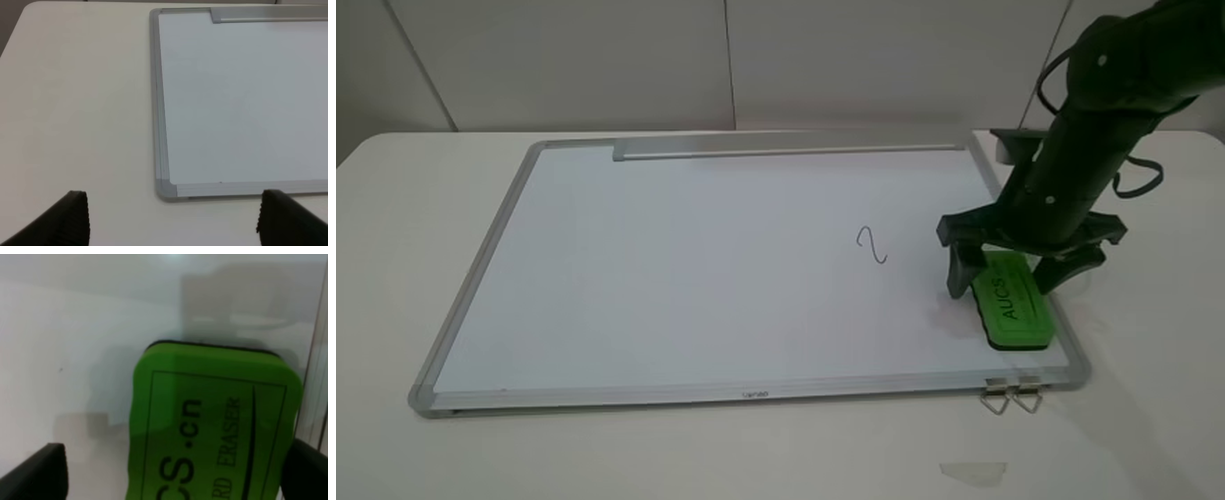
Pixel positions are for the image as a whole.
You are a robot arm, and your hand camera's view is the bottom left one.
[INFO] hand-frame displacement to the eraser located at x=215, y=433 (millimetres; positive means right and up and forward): (+17, +9, +1)
